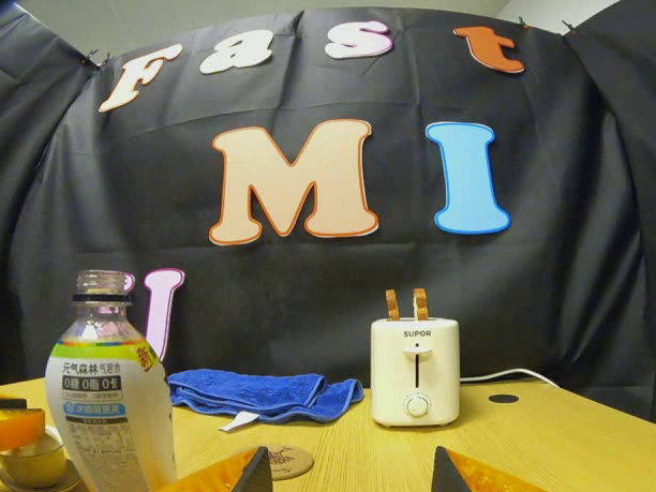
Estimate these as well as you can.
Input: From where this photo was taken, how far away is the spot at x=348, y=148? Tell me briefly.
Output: Roughly 826 millimeters from the viewpoint.
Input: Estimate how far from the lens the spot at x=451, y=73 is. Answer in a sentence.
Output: That's 874 millimeters.
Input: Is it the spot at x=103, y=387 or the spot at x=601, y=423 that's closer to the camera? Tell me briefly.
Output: The spot at x=103, y=387, it seems.
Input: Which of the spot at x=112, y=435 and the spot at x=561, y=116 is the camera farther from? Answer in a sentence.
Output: I think the spot at x=561, y=116.
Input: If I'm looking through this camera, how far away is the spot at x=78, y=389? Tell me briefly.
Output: 103 millimeters from the camera.
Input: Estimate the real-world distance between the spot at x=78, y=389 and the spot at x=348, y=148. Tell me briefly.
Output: Straight line: 814 millimeters.
